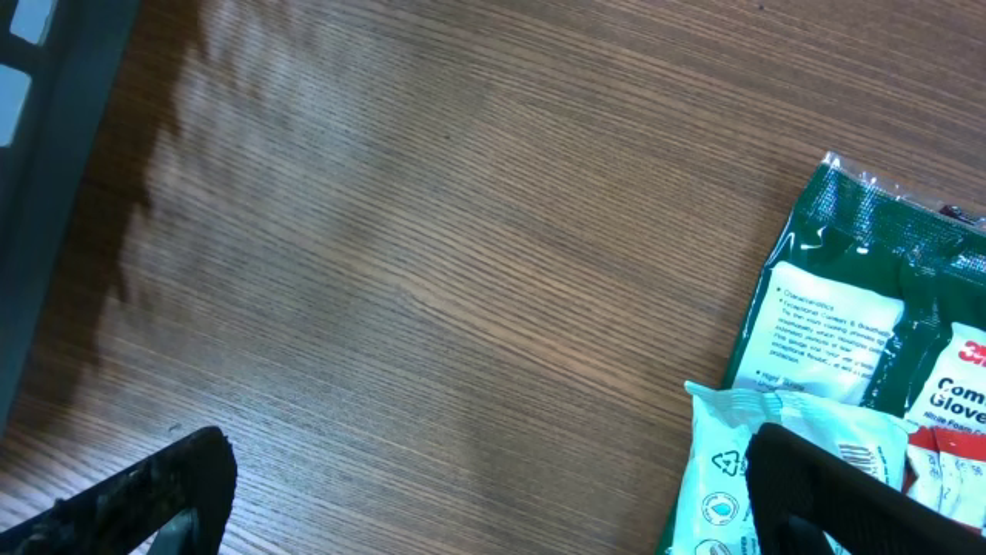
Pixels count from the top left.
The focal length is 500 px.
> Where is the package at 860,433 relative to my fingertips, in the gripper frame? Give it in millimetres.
Right by 137 millimeters; down by 61 millimeters; forward by 70 millimeters.
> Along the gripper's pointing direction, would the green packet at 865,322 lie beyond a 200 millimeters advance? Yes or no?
No.
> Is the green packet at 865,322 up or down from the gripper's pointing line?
Down.
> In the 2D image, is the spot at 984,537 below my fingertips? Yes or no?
Yes.
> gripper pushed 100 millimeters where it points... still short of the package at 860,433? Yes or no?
No.
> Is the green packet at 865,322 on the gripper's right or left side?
Right.
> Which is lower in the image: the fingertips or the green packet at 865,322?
The fingertips.
